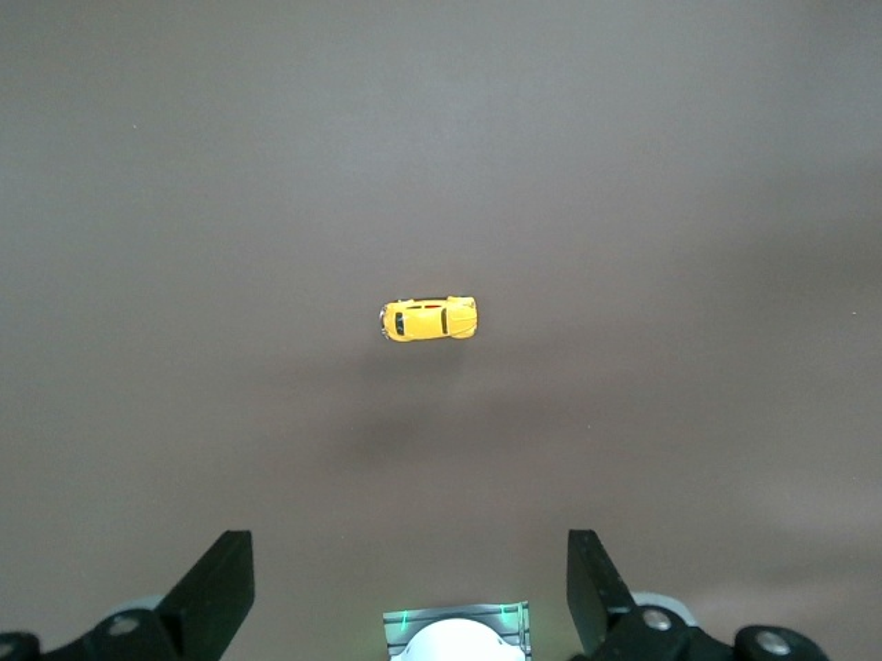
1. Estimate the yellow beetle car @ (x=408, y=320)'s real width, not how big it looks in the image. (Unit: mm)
Roughly 45 millimeters.
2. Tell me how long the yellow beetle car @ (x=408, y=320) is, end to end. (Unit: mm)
That's around 108 millimeters.
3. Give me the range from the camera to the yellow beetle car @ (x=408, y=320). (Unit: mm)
It's 590 millimeters away.
